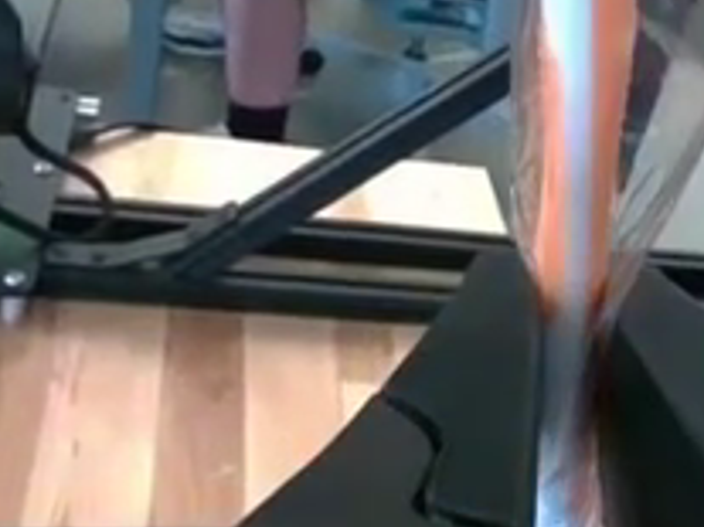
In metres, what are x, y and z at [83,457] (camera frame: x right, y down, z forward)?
(-0.130, 0.093, 0.571)

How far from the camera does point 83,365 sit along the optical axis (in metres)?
0.620

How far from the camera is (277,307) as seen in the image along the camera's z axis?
0.678m

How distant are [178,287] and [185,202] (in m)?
0.090

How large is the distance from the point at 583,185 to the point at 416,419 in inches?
0.95

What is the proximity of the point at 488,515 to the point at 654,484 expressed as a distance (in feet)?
0.069

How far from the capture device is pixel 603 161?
0.275 feet

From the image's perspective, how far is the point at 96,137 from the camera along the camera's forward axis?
0.774m

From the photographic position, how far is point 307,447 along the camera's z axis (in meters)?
0.602

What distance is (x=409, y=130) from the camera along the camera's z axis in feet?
1.971

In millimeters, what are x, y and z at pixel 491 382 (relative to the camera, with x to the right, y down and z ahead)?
(10, 8, 78)

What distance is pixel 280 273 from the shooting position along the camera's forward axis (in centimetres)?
68.2

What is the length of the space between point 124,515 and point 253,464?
0.229 ft

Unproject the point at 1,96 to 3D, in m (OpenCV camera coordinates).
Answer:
(-0.177, -0.086, 0.576)

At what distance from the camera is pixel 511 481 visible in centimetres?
6.6

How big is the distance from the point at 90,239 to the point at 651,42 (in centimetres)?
61.3

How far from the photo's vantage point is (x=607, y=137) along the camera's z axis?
8.3cm

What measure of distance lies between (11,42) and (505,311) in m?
0.518
